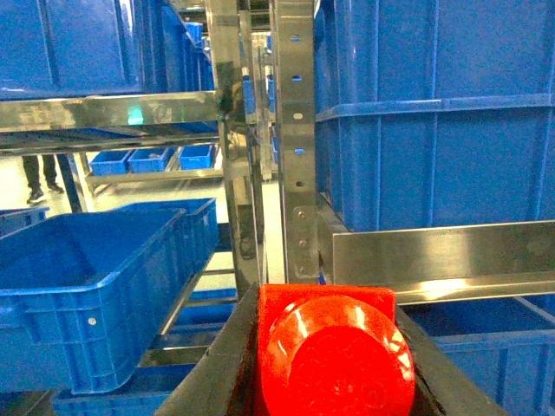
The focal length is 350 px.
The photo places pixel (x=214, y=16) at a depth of 45.0 centimetres.
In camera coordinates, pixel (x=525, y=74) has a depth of 40.4 centimetres.
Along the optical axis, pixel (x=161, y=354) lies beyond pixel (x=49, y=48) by 9.3 centimetres.
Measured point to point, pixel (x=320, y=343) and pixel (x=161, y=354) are 60.6 centimetres apart.
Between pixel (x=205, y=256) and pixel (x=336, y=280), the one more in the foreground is pixel (x=336, y=280).
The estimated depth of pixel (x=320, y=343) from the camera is 6.5 centimetres.
